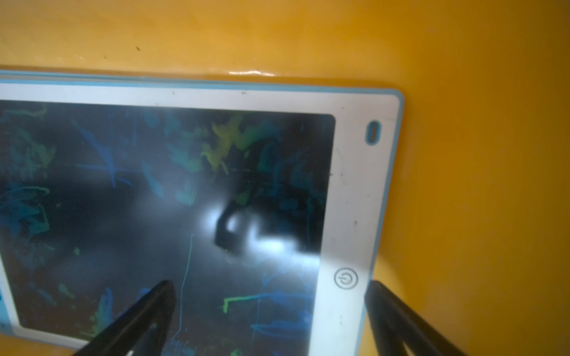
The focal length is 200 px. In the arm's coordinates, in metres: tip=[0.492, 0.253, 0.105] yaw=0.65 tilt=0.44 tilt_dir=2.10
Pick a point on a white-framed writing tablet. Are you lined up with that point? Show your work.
White-framed writing tablet: pixel (184, 184)
Going straight down, the gripper lands at: (271, 264)
Offset right in the image ~ -0.050 m
Offset up in the image ~ 0.047 m
Image right, in the arm's axes = (cos(yaw), sin(yaw)) = (cos(0.65), sin(0.65)) = (0.796, 0.605)
Image up, in the arm's axes = (-sin(yaw), cos(yaw)) = (-0.605, 0.796)
Move = offset right * image right + offset up * image up = -0.050 * (0.796, 0.605) + 0.047 * (-0.605, 0.796) = (-0.068, 0.007) m
Target = tip + move = (0.492, 0.253) + (-0.068, 0.007) = (0.424, 0.260) m
Length of the move = sqrt((-0.068)**2 + 0.007**2) = 0.068 m
Lined up (within 0.02 m)? 0.068 >= 0.02, so no
